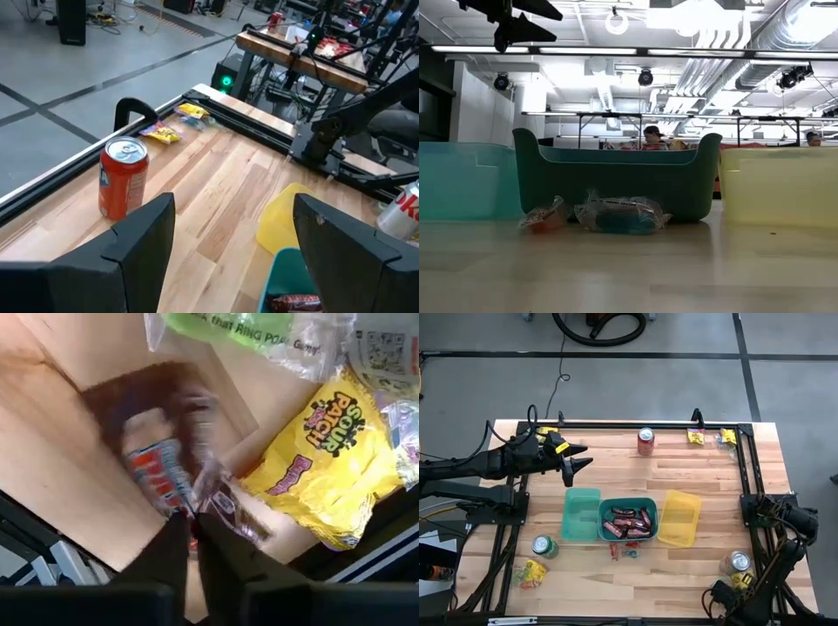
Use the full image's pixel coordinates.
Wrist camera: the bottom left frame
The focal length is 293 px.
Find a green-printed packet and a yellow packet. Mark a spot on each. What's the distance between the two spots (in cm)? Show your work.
Green-printed packet: at (252, 329), depth ≈ 9.2 cm
Yellow packet: at (325, 470), depth ≈ 12.3 cm
Gap across the image ≈ 5.9 cm
Depth gap = 12.3 - 9.2 = 3.1 cm
Straight-line distance = √(gap across the image² + depth gap²) = √(5.9² + 3.1²) = 6.7 cm
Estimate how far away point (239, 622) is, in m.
0.06
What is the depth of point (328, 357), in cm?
10.3
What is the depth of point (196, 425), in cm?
11.4
